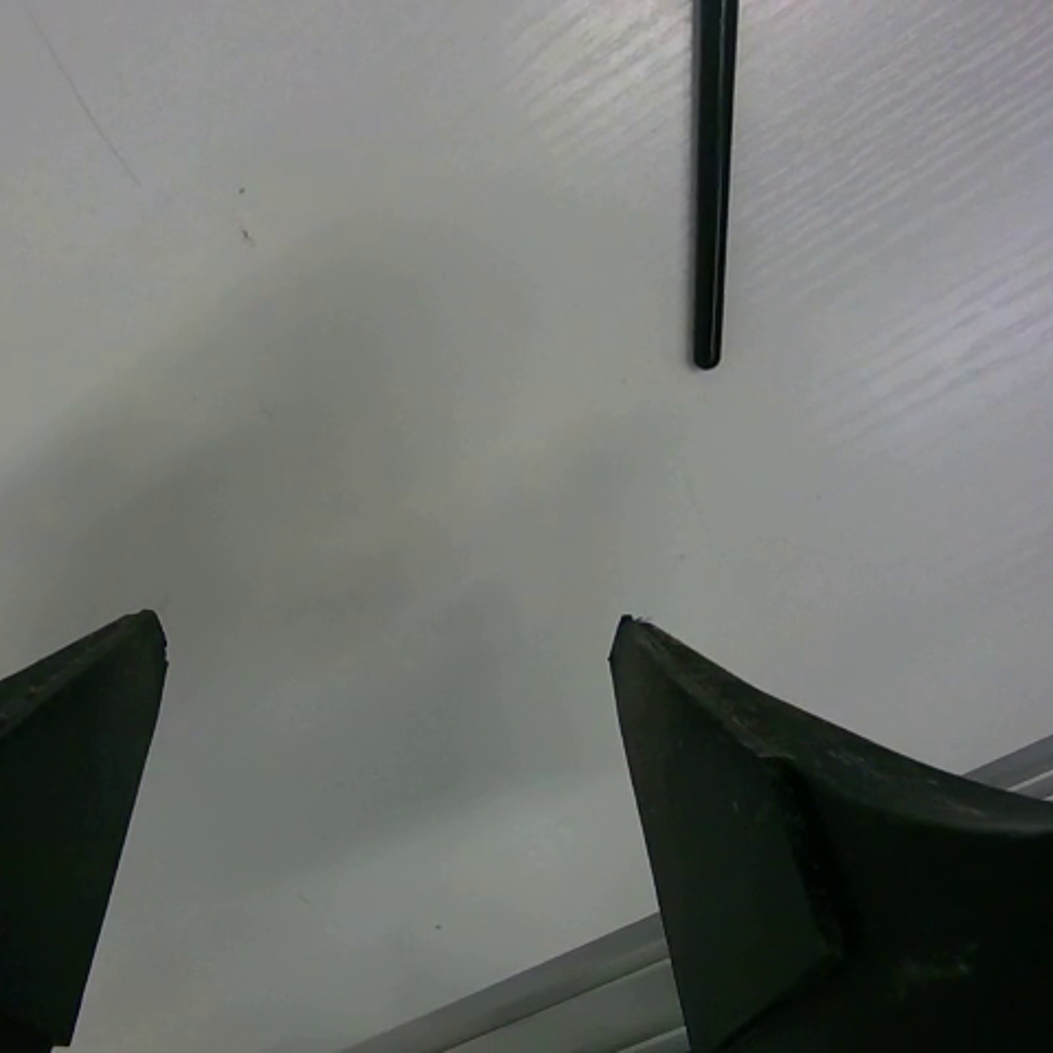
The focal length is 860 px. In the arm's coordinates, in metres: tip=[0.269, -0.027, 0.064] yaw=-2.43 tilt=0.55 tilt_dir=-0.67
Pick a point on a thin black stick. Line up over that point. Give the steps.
Thin black stick: at (716, 34)
Going straight down, the gripper lands at: (422, 526)
Gap right in the picture ≈ 0.057 m
Gap up in the picture ≈ 0.101 m
Picture right, in the arm's axes = (cos(yaw), sin(yaw)) = (cos(-2.43), sin(-2.43)) = (-0.757, -0.653)
Picture up, in the arm's axes = (-sin(yaw), cos(yaw)) = (0.653, -0.757)
Move = gap right × picture right + gap up × picture up = 0.057 × (-0.757, -0.653) + 0.101 × (0.653, -0.757) = (0.023, -0.114) m
Goal = tip + move = (0.269, -0.027) + (0.023, -0.114) = (0.292, -0.141) m
Length of the move = √(0.023² + (-0.114)²) = 0.116 m
Already lined up (within 0.02 m)? 0.116 ≥ 0.02, so no
